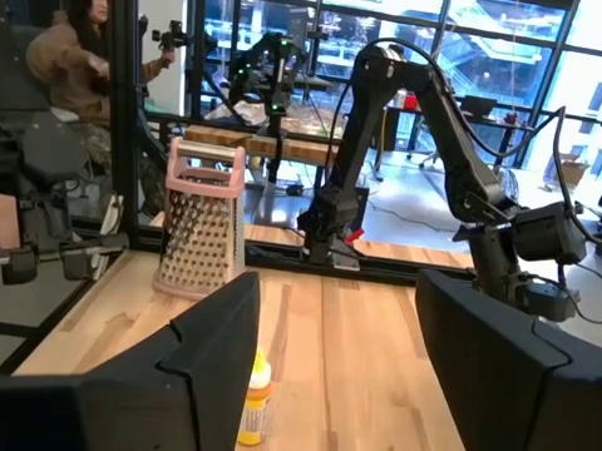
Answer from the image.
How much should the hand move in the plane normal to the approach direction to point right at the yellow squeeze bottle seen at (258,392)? Left 0.060 m and down 0.246 m.
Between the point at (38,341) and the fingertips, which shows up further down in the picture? The point at (38,341).
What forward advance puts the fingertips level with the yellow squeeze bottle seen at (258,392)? Around 0.227 m.
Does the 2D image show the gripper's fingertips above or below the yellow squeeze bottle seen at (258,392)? Above.
